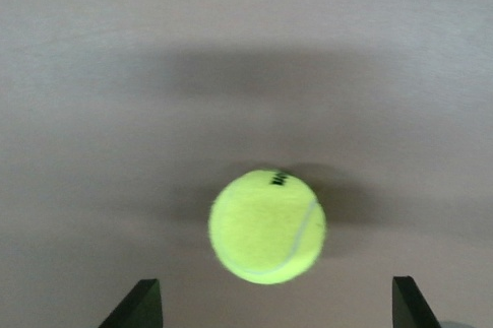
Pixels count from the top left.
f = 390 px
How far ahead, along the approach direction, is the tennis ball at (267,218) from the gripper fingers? 5.6 cm
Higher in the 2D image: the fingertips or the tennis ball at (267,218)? the tennis ball at (267,218)
